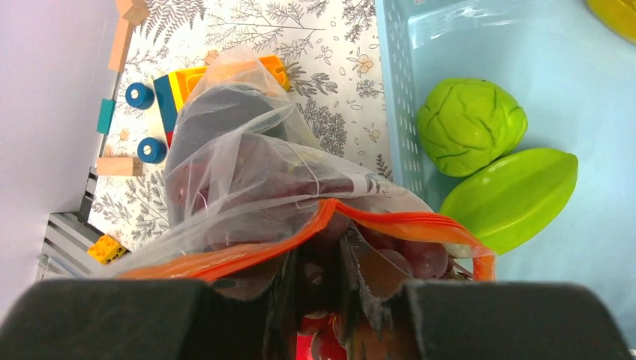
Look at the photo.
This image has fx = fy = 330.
Prompt: From the wrist camera, does the blue basket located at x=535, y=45 show up left or right of the gripper?
Response: right

Prompt: Teleop check — nudging the hand 8 cm forward, would it still be short of the blue basket? (Y/N)
Response: Y

